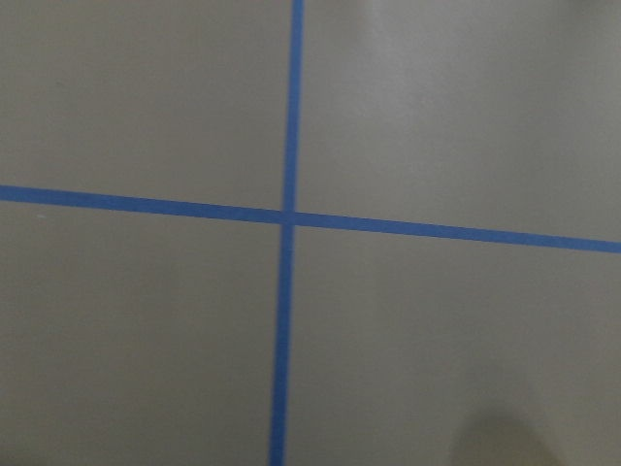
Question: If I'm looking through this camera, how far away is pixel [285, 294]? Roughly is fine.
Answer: Approx. 31 centimetres.

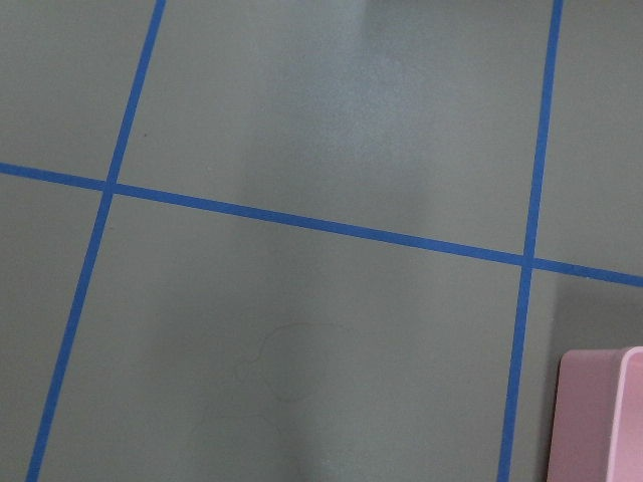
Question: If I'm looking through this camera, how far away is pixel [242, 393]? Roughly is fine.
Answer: Approx. 41 centimetres.

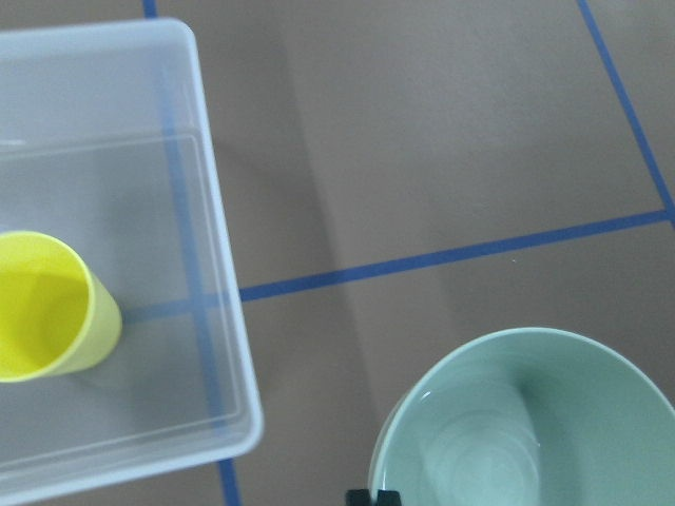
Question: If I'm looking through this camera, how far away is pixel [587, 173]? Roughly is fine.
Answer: Approx. 41 centimetres.

